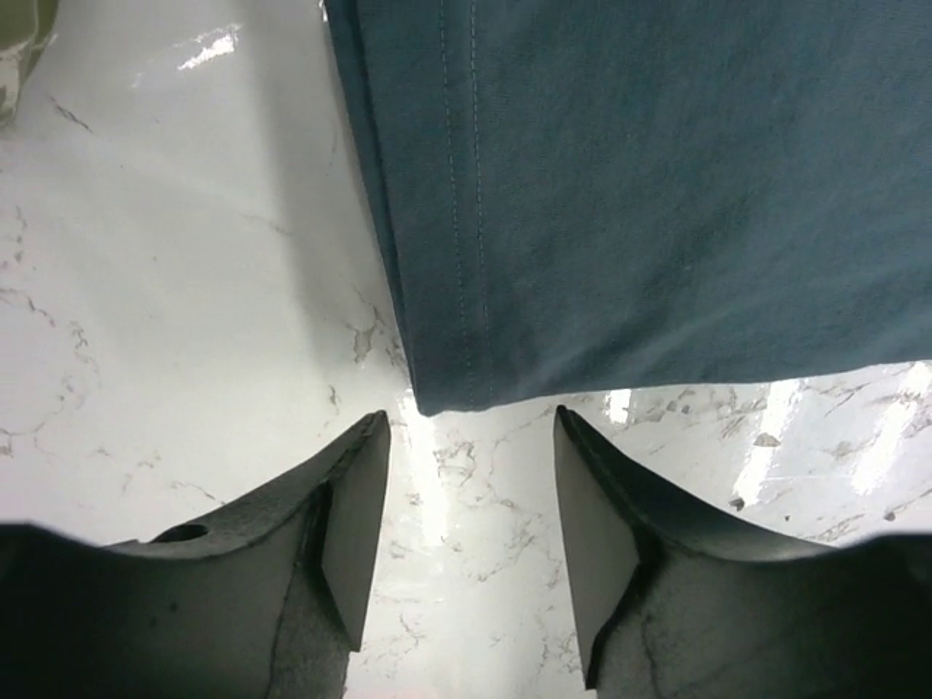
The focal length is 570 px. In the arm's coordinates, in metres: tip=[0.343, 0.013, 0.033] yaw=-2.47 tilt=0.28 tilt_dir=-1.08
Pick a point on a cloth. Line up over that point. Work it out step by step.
Cloth: at (629, 192)
Where the gripper would land: (465, 394)
Gap right in the picture ~ 0.040 m
Gap up in the picture ~ 0.054 m
Picture right, in the arm's axes = (cos(yaw), sin(yaw)) = (cos(-2.47), sin(-2.47)) = (-0.783, -0.622)
Picture up, in the arm's axes = (-sin(yaw), cos(yaw)) = (0.622, -0.783)
Move = gap right * picture right + gap up * picture up = 0.040 * (-0.783, -0.622) + 0.054 * (0.622, -0.783) = (0.002, -0.067) m
Goal = tip + move = (0.343, 0.013) + (0.002, -0.067) = (0.345, -0.054) m
Length of the move = sqrt(0.002**2 + (-0.067)**2) = 0.067 m
Already lined up (within 0.02 m)? 0.067 >= 0.02, so no
